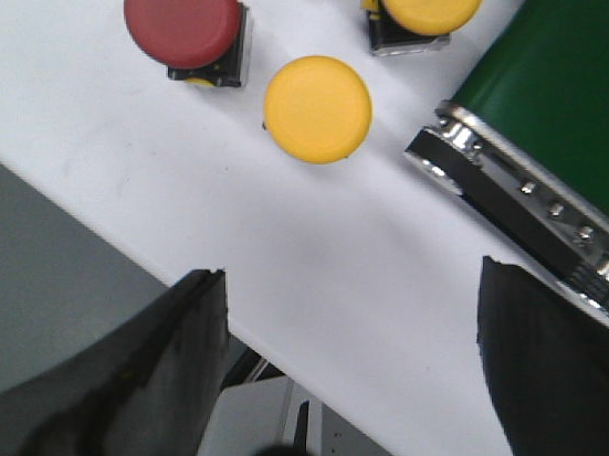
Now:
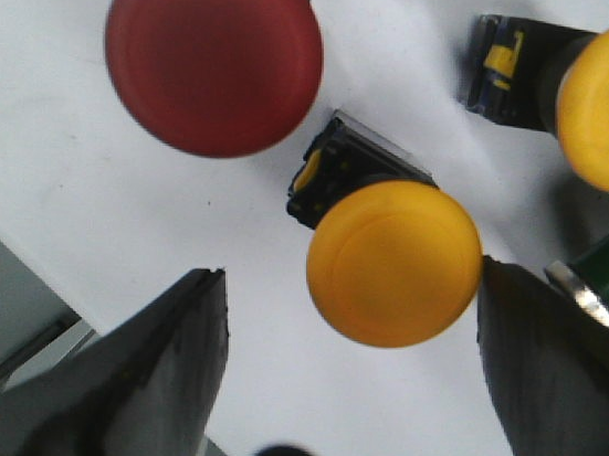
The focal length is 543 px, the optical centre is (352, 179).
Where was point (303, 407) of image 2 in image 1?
[335, 317]
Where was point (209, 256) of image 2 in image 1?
[235, 208]
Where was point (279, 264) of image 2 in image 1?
[284, 203]
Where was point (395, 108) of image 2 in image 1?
hidden
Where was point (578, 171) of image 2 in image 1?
[406, 27]
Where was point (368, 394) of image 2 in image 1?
[382, 295]
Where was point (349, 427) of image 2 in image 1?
[376, 327]
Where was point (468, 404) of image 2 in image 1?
[464, 287]
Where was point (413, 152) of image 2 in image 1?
hidden
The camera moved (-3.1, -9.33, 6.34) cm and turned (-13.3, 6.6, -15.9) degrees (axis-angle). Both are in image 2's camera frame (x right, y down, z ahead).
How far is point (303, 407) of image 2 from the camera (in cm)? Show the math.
In image 1: (335, 317)
Lens distortion: small
With the camera's turn undone = (335, 317) rotated by (13.3, -6.6, 15.9) degrees = (254, 172)
Shift in y = 172 - 407 = -235 px
Pixels from centre = 172 - 179 = -7 px
Depth = (focal length × move down - pixels from centre × move ahead) / shift = (543 × (-9.33) - (-7) × 6.34) / (-235) = (-5066.19 - (-44.38)) / (-235) = -5021.81 / (-235) = 21.4 cm
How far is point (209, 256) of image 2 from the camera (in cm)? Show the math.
In image 1: (235, 208)
Lens distortion: small
With the camera's turn undone = (235, 208) rotated by (13.3, -6.6, 15.9) degrees = (179, 37)
Shift in y = 37 - 256 = -219 px
Pixels from centre = 37 - 179 = -142 px
Depth = (focal length × move down - pixels from centre × move ahead) / shift = (543 × (-9.33) - (-142) × 6.34) / (-219) = (-5066.19 - (-900.28)) / (-219) = -4165.91 / (-219) = 19.0 cm
